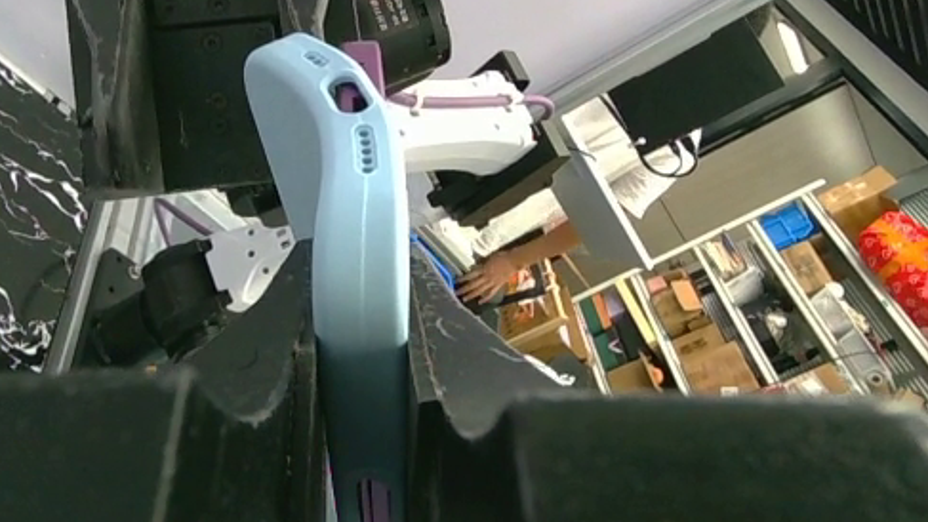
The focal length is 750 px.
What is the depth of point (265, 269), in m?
0.599
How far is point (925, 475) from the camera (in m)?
0.032
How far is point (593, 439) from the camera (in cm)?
3.3
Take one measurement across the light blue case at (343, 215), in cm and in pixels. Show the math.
Actual span ≈ 7.8 cm
Endpoints: (307, 37), (405, 519)
Span in pixels = √((405 - 307)² + (519 - 37)²) = 492 px
